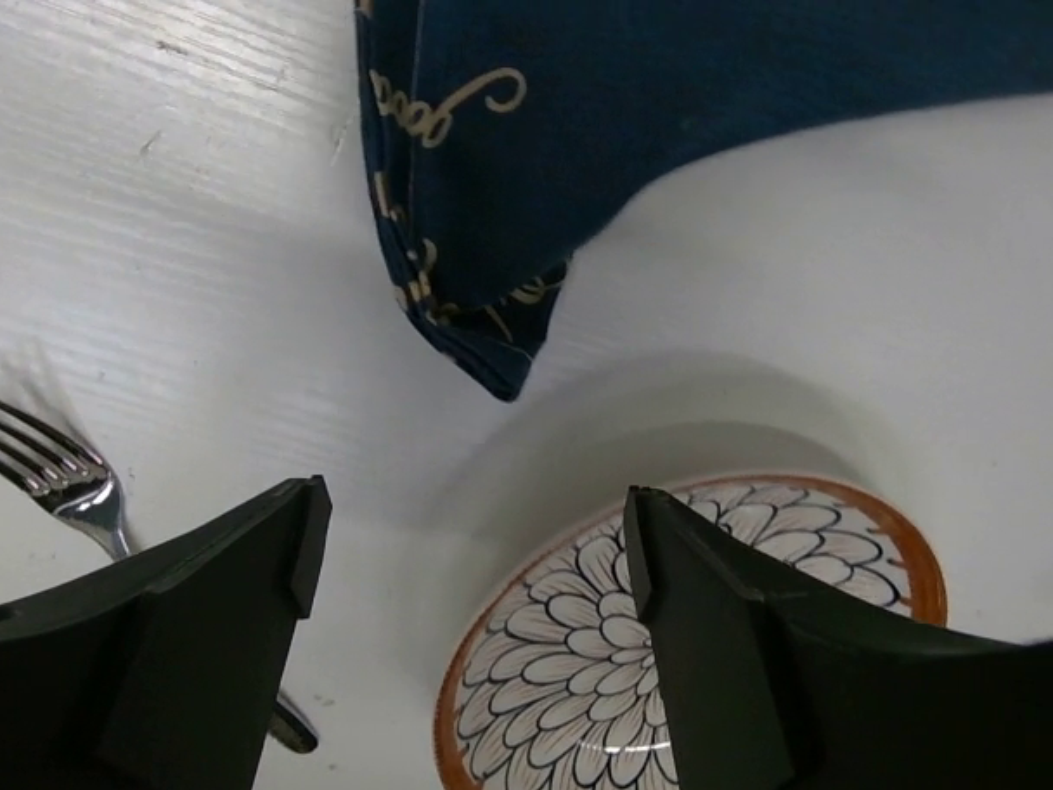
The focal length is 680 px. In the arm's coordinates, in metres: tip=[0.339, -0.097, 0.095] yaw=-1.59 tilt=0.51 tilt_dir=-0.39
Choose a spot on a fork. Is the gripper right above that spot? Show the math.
Fork: at (58, 472)
Going straight down, the gripper lands at: (432, 376)
Gap right in the image ≈ -0.120 m
Gap up in the image ≈ -0.025 m
Image right, in the arm's axes = (cos(yaw), sin(yaw)) = (cos(-1.59), sin(-1.59)) = (-0.019, -1.000)
Image up, in the arm's axes = (-sin(yaw), cos(yaw)) = (1.000, -0.019)
Move = gap right × image right + gap up × image up = -0.120 × (-0.019, -1.000) + (-0.025) × (1.000, -0.019) = (-0.023, 0.120) m
Target = tip + move = (0.339, -0.097) + (-0.023, 0.120) = (0.316, 0.023) m
Distance to move = √((-0.023)² + 0.120²) = 0.122 m
Lined up (within 0.02 m)? 0.122 ≥ 0.02, so no
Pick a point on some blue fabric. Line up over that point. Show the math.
Blue fabric: at (520, 116)
Going straight down, the gripper lands at: (432, 376)
Gap right in the image ≈ 0.021 m
Gap up in the image ≈ 0.077 m
Image right, in the arm's axes = (cos(yaw), sin(yaw)) = (cos(-1.59), sin(-1.59)) = (-0.019, -1.000)
Image up, in the arm's axes = (-sin(yaw), cos(yaw)) = (1.000, -0.019)
Move = gap right × image right + gap up × image up = 0.021 × (-0.019, -1.000) + 0.077 × (1.000, -0.019) = (0.077, -0.022) m
Target = tip + move = (0.339, -0.097) + (0.077, -0.022) = (0.416, -0.119) m
Distance to move = √(0.077² + (-0.022)²) = 0.080 m
Already lined up (within 0.02 m)? 0.080 ≥ 0.02, so no
